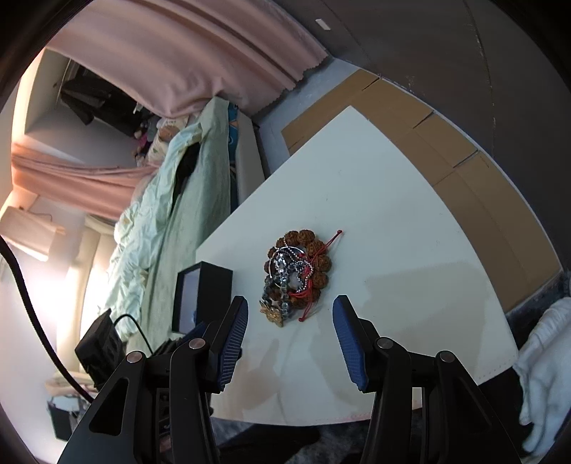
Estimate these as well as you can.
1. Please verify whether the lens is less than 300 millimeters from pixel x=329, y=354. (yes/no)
Yes
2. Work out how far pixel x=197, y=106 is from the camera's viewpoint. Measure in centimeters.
124.5 centimeters, roughly.
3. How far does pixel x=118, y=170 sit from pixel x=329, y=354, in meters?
That's roughly 2.220 meters.
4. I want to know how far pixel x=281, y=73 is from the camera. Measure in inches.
46.9 inches or so.
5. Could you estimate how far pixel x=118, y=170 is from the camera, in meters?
Depth: 1.494 meters.
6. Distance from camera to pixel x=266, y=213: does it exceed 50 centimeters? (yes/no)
No
